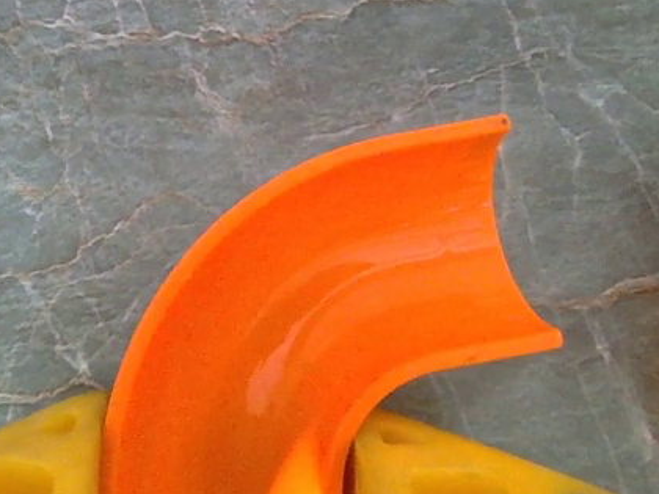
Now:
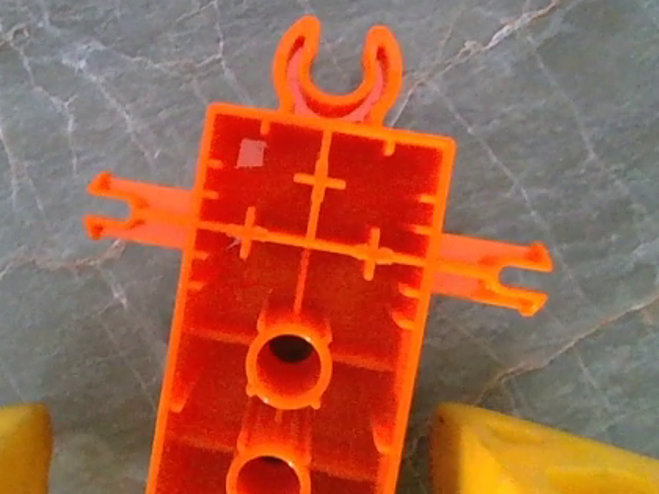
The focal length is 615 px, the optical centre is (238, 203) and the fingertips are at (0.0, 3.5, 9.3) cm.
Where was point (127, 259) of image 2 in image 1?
[617, 311]
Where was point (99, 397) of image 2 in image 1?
[561, 454]
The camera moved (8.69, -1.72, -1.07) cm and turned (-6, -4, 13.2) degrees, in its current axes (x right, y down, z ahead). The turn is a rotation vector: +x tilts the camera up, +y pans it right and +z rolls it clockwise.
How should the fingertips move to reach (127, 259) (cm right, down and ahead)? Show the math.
Same point in image 1: (617, 311)
Lens distortion: small
With the camera's turn undone = (617, 311) rotated by (6, 4, -13.2) degrees = (684, 152)
Disparity in x = 684 − 127 = 557 px
Pixels from centre = 684 − 238 = 446 px
Depth = (focal length × move right − pixels from centre × move ahead) ÷ disparity = (615 × 8.69 − 446 × (-1.07)) ÷ 557 = (5344.35 − (-477.22)) ÷ 557 = 5821.57 ÷ 557 = 10.5 cm
Right of the camera = (x − centre x) × depth ÷ focal length = (127 − 238) × 10.5 ÷ 615 = -1.9 cm
Down from the camera = (y − centre y) × depth ÷ focal length = (259 − 203) × 10.5 ÷ 615 = 1.0 cm
Offset = (right, down, depth) − fingertips = (-1.9, 1.0, 10.5) − (0.0, 3.5, 9.3) = (-1.9, -2.5, 1.2) cm
Between the fingers? no
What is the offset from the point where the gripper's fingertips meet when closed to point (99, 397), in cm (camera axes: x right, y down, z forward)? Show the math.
Same point in image 1: (561, 454)
Lens distortion: small
With the camera's turn undone = (561, 454) rotated by (6, 4, -13.2) degrees = (650, 306)
Disparity in x = 650 − 99 = 551 px
Pixels from centre = 650 − 238 = 412 px
Depth = (focal length × move right − pixels from centre × move ahead) ÷ disparity = (615 × 8.69 − 412 × (-1.07)) ÷ 551 = (5344.35 − (-440.84)) ÷ 551 = 5785.19 ÷ 551 = 10.5 cm
Right of the camera = (x − centre x) × depth ÷ focal length = (99 − 238) × 10.5 ÷ 615 = -2.4 cm
Down from the camera = (y − centre y) × depth ÷ focal length = (397 − 203) × 10.5 ÷ 615 = 3.3 cm
Offset = (right, down, depth) − fingertips = (-2.4, 3.3, 10.5) − (0.0, 3.5, 9.3) = (-2.4, -0.2, 1.2) cm
Between the fingers? maybe
